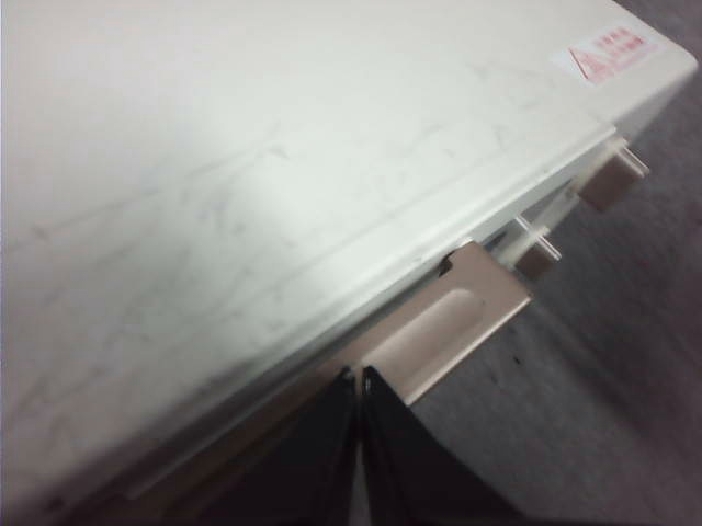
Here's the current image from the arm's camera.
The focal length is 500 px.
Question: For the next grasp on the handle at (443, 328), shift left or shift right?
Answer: right

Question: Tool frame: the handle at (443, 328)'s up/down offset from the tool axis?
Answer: 0.6 cm up

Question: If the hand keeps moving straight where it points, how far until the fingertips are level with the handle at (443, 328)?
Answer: 1.0 cm

